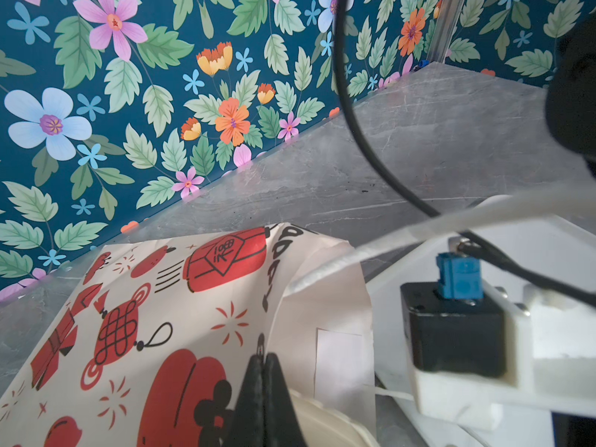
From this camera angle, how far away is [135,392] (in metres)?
0.118

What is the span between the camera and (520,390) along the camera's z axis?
99 mm

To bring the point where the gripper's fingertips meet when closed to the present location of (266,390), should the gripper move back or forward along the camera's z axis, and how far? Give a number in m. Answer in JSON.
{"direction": "back", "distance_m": 0.019}

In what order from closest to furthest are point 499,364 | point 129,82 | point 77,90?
point 499,364 < point 77,90 < point 129,82

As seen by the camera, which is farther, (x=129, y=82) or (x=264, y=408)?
(x=129, y=82)

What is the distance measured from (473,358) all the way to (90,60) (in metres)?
0.450

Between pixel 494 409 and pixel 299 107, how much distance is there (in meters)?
0.533

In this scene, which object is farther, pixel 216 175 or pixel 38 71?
pixel 216 175

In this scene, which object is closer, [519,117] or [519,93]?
[519,117]

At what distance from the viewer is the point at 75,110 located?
30.1 cm

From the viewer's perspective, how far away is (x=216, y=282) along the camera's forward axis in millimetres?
141

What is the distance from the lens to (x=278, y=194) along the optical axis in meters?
0.436

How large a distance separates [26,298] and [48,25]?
355 mm

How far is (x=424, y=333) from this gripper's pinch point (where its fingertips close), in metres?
0.065

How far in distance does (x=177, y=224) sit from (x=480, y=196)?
47.6 cm

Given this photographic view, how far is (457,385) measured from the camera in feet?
0.340

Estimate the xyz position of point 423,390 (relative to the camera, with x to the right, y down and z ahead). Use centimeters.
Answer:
(4.9, 6.3, 10.7)

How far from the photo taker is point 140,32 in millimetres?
309

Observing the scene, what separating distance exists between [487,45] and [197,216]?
2.490 ft

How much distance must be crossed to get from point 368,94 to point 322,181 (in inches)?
12.85

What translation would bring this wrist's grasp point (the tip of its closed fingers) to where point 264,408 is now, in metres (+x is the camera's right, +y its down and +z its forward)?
(0.004, -0.004, -0.024)

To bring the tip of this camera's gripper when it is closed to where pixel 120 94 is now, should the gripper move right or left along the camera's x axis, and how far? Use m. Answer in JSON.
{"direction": "left", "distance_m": 0.239}

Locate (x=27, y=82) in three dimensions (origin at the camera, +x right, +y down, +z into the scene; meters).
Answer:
(-0.323, -0.159, 0.259)

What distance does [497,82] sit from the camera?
1.975ft

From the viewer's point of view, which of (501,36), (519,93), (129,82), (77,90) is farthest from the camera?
(501,36)

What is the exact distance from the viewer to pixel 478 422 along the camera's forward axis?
0.345 ft

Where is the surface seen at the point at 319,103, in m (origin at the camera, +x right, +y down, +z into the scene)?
(0.043, -0.249, 0.571)
